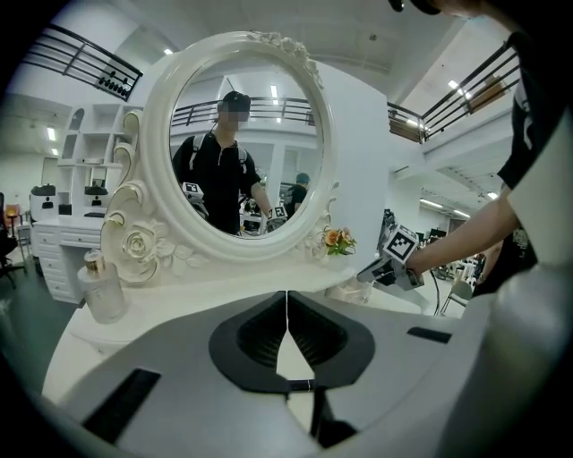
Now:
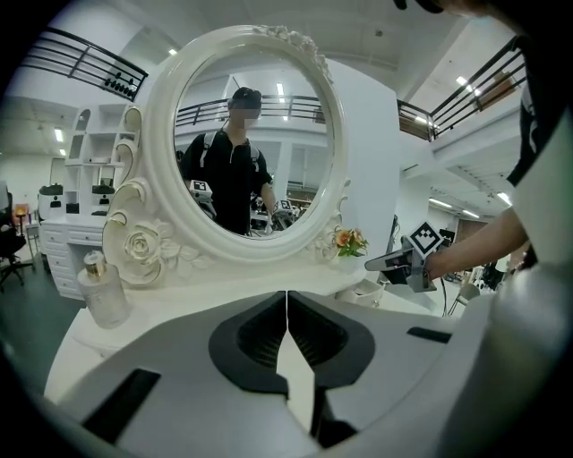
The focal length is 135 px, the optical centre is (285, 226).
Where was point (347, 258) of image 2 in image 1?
[336, 256]
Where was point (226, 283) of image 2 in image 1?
[219, 281]
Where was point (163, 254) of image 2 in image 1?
[159, 253]
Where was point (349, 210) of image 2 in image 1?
[338, 211]
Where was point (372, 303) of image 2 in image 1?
[361, 299]
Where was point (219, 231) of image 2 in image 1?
[213, 231]
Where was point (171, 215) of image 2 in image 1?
[167, 215]
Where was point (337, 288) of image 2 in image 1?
[326, 285]
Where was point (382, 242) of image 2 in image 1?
[372, 243]
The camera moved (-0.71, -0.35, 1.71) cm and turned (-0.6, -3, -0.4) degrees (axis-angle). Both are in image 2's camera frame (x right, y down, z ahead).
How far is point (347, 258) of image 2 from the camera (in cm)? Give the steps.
Match in image 1: (336, 256)
Lens distortion: small
With the camera's turn undone = (336, 256) rotated by (0.6, 3, 0.4) degrees = (344, 256)
Shift in x = 344 − 347 = -3 px, too small to triangulate
Estimated depth ≈ 41.7 cm
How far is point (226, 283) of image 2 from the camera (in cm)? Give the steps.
Match in image 1: (219, 281)
Lens distortion: too large to triangulate
Estimated depth ≈ 27.7 cm
